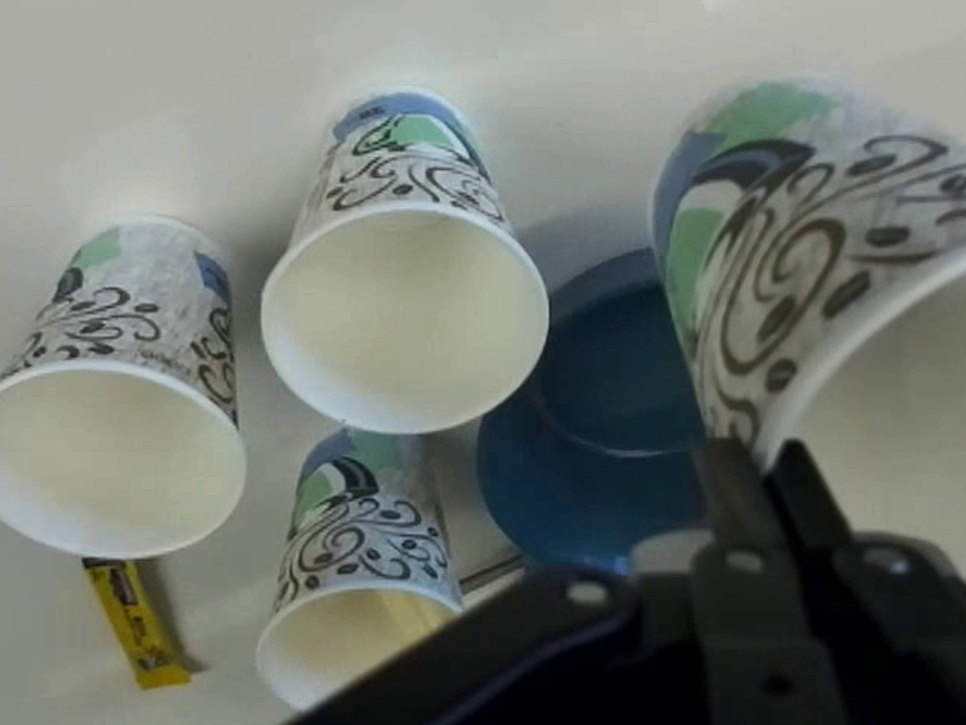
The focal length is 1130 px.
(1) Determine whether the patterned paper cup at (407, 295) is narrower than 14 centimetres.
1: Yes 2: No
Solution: 1
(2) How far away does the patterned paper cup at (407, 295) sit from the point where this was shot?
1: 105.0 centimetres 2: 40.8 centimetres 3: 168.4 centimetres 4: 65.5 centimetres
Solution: 2
